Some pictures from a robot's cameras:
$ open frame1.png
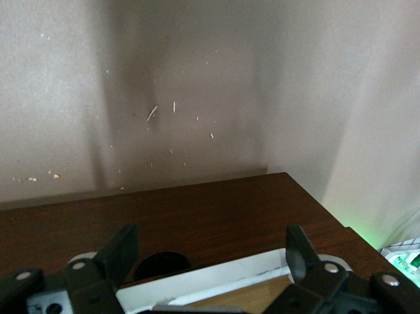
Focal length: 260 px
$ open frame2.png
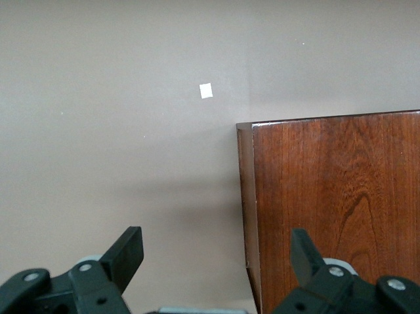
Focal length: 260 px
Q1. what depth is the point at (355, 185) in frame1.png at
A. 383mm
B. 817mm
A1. A. 383mm

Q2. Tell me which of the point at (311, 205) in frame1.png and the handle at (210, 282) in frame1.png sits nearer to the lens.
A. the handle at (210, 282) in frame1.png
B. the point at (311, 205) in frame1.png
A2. A. the handle at (210, 282) in frame1.png

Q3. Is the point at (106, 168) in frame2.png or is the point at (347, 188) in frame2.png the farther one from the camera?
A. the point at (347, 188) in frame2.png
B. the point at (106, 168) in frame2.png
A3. B. the point at (106, 168) in frame2.png

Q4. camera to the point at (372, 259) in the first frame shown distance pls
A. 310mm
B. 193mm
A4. B. 193mm

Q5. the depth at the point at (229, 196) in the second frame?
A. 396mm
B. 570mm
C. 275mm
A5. B. 570mm

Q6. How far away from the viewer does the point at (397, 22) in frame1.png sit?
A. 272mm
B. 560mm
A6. A. 272mm

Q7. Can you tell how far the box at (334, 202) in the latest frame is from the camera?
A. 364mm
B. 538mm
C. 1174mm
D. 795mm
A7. A. 364mm

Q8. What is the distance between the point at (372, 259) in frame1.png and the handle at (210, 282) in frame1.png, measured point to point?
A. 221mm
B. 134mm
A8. B. 134mm

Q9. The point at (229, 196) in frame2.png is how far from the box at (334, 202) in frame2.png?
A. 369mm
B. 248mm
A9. B. 248mm

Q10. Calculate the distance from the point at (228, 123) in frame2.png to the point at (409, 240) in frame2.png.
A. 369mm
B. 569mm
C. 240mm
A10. A. 369mm

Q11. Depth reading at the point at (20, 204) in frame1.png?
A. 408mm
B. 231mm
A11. B. 231mm

